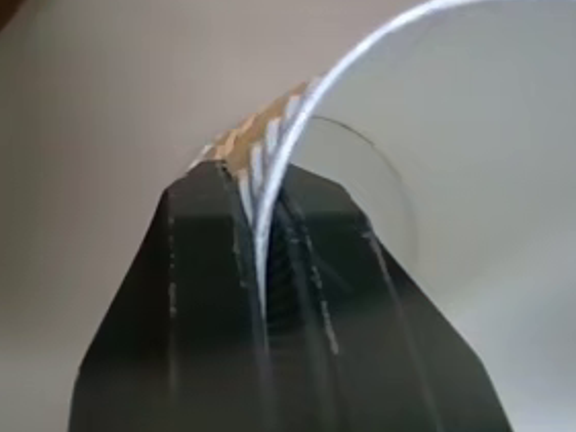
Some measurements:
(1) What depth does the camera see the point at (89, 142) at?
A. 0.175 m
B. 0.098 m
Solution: A.
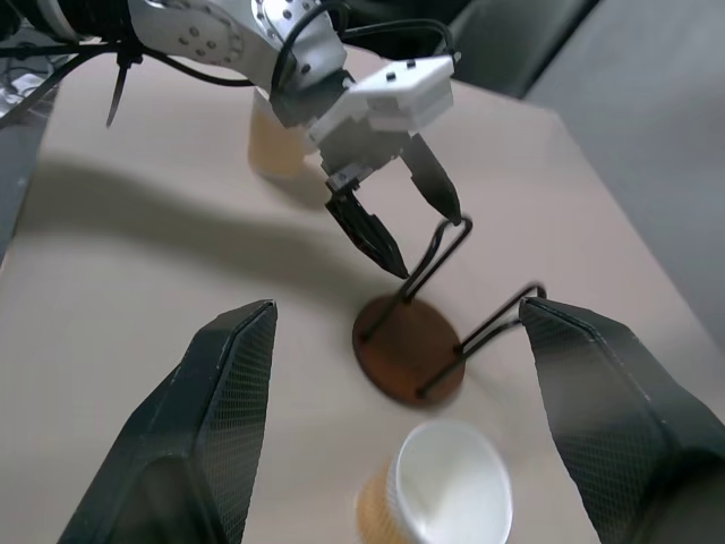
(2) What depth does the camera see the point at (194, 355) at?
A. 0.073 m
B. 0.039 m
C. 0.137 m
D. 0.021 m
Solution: A.
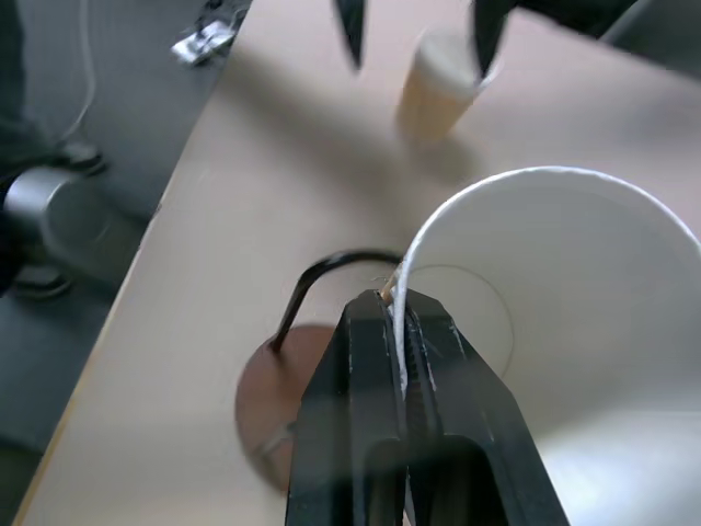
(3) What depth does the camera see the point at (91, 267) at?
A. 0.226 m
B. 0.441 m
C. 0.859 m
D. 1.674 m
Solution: B.
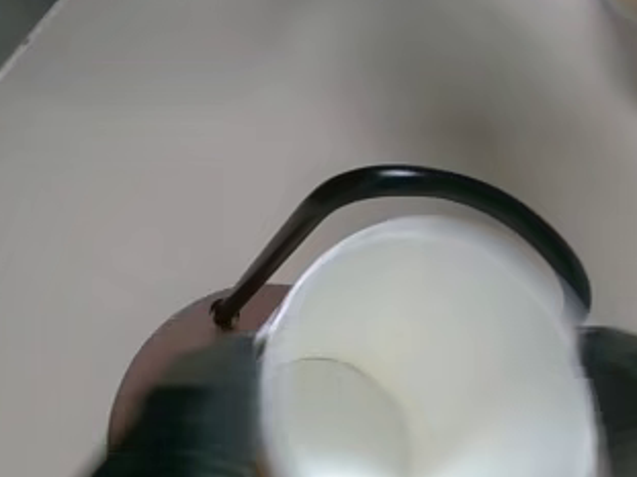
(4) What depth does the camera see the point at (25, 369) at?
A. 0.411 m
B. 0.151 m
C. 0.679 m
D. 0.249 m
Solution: D.
